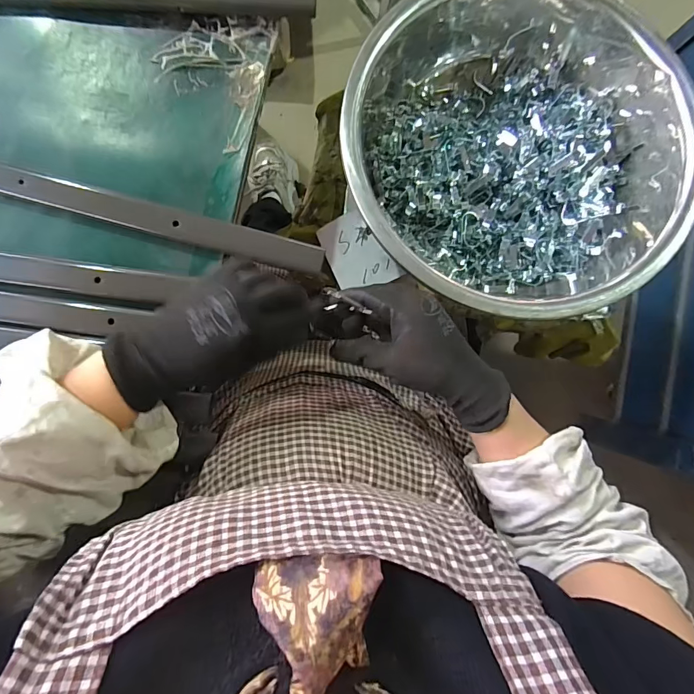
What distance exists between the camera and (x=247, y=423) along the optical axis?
14.20 inches

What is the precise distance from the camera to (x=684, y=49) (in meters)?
0.937

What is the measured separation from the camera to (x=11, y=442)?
0.241 meters

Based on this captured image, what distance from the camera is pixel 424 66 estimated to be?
1.633 feet

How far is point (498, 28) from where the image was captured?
19.37 inches

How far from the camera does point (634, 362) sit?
0.949 meters

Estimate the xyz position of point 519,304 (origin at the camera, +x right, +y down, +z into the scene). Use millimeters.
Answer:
(175, -44, 414)

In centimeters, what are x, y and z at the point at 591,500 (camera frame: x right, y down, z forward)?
(19.3, 12.0, 33.3)

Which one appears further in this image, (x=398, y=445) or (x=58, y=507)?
(x=398, y=445)

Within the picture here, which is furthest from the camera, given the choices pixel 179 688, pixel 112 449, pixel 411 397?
pixel 411 397

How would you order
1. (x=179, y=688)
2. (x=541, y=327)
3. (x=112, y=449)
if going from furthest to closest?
(x=541, y=327) > (x=112, y=449) > (x=179, y=688)

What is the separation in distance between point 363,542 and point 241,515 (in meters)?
0.066

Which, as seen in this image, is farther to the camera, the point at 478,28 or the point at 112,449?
the point at 478,28

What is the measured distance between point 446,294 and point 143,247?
29.9 cm

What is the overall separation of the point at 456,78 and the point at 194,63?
0.332 meters

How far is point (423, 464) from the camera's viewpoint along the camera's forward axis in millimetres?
356

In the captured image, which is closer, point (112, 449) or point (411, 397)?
point (112, 449)

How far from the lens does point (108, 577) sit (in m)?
0.195

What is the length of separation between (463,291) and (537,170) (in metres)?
0.206

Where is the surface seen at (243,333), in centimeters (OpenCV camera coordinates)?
(-7.3, -1.0, 28.0)

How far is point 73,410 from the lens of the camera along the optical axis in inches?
10.20

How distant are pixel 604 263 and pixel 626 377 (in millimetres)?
616

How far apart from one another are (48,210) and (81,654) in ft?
1.207
